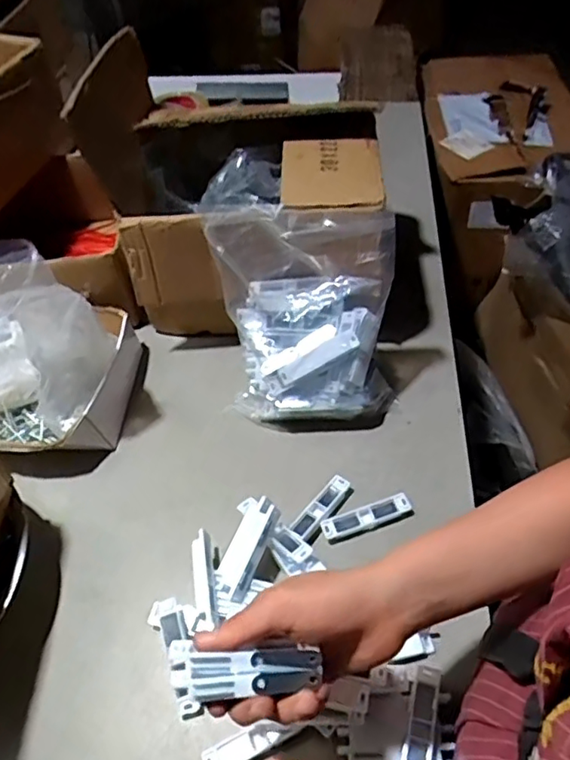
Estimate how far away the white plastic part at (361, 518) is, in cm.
61.1
